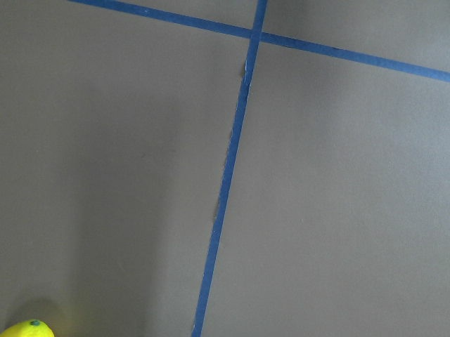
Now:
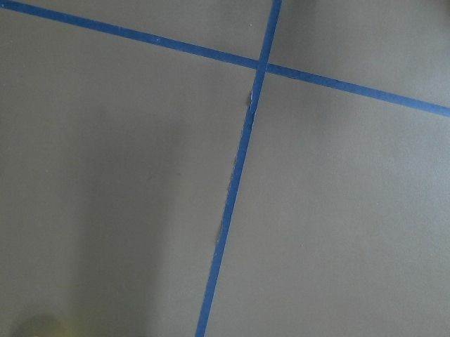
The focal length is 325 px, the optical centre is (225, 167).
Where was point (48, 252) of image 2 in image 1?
[42, 234]
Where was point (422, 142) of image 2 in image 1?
[425, 110]
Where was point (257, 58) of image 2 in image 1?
[250, 27]
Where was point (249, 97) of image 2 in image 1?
[244, 68]
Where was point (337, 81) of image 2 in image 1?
[335, 49]
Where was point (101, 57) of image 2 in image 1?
[88, 32]
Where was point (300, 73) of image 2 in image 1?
[296, 41]
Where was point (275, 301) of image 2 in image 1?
[277, 277]
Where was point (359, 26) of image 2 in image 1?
out of view
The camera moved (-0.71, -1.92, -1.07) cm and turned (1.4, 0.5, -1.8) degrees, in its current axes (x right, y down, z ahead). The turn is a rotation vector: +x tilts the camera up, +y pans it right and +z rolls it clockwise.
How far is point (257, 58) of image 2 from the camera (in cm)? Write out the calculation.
Match in image 1: (250, 27)
Lens distortion: small
Corrected for the turn = (250, 27) rotated by (-1.4, -0.5, 1.8) degrees = (251, 37)
Disparity in y = 37 - 58 = -21 px
Pixels from centre = 37 - 167 = -130 px
Depth = (focal length × move down - pixels from centre × move ahead) / disparity = (325 × (-1.92) - (-130) × (-1.07)) / (-21) = (-624 - 139.1) / (-21) = -763.1 / (-21) = 36.3 cm
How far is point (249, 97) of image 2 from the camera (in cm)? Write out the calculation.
Match in image 1: (244, 68)
Lens distortion: small
Corrected for the turn = (244, 68) rotated by (-1.4, -0.5, 1.8) degrees = (244, 77)
Disparity in y = 77 - 97 = -20 px
Pixels from centre = 77 - 167 = -90 px
Depth = (focal length × move down - pixels from centre × move ahead) / disparity = (325 × (-1.92) - (-90) × (-1.07)) / (-20) = (-624 - 96.3) / (-20) = -720.3 / (-20) = 36.0 cm
